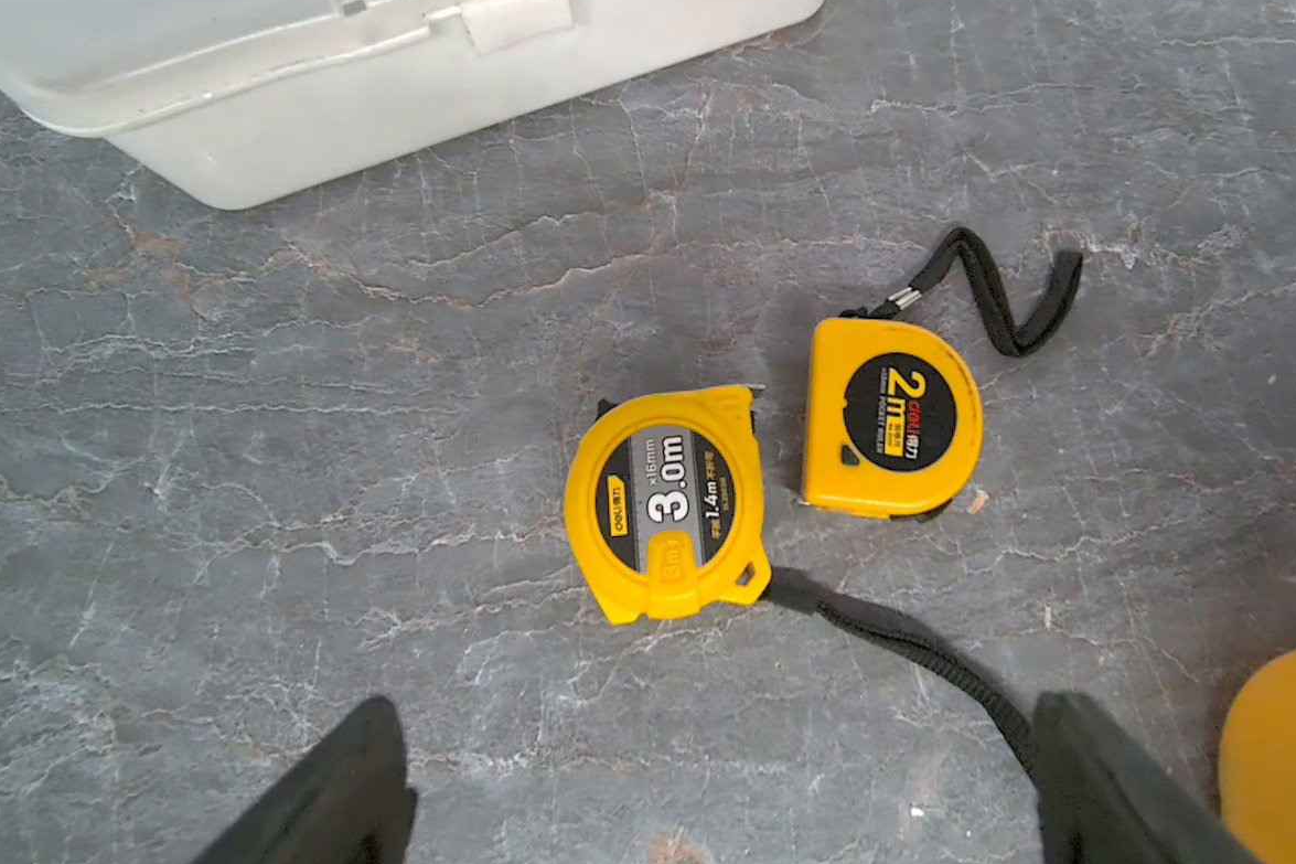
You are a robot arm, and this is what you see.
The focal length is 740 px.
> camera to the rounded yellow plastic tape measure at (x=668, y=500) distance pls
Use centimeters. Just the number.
21.1
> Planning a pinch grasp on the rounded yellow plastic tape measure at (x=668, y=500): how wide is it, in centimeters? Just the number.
5.7
